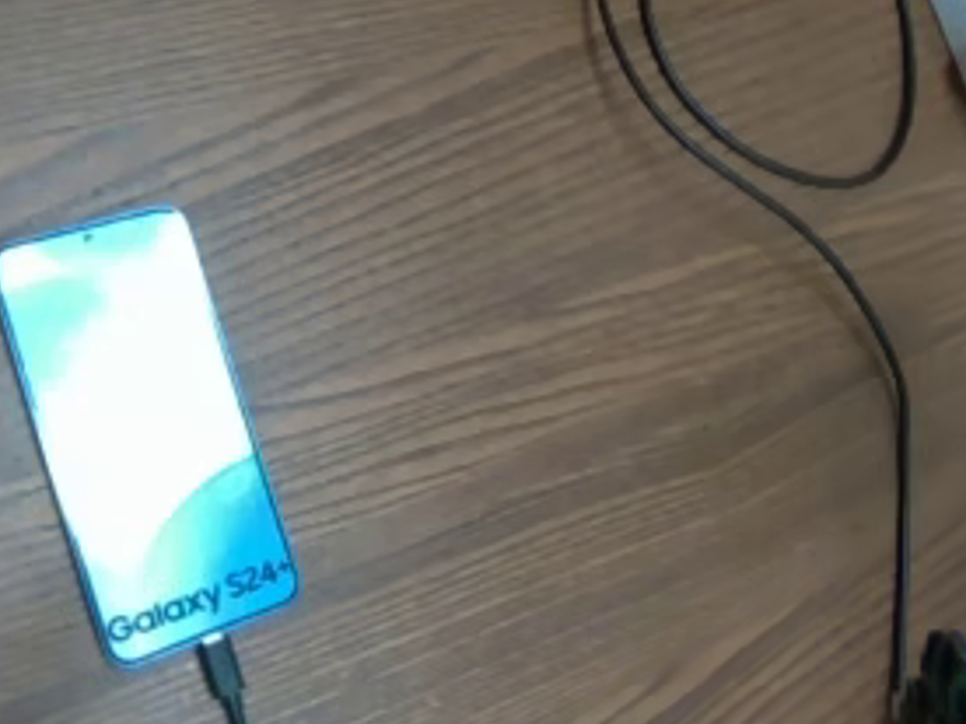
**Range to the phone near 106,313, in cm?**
42.1 centimetres

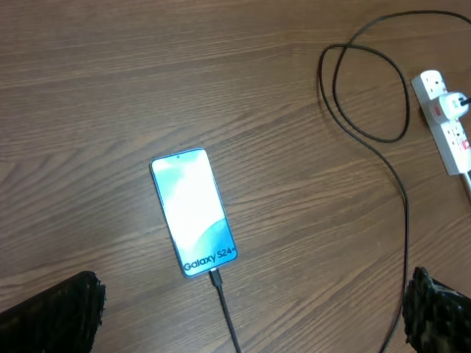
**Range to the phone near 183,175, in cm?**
42.0 centimetres

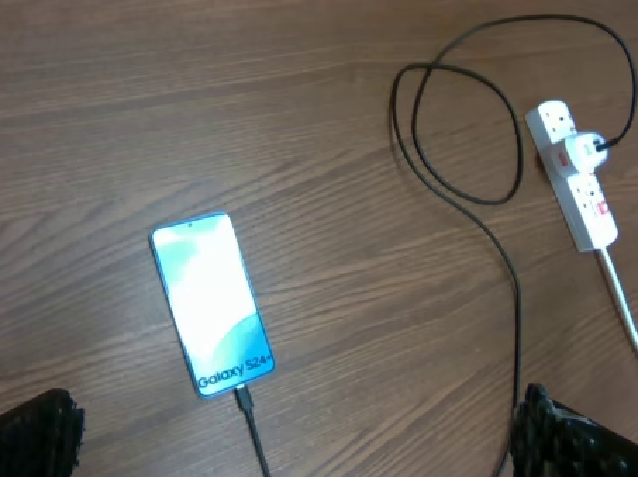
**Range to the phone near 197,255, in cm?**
42.1 centimetres

